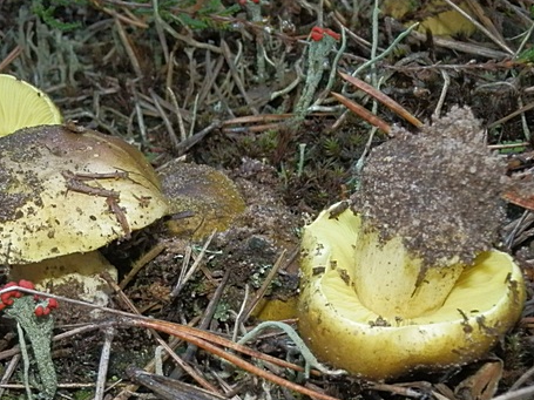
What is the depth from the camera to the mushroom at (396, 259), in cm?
25.7
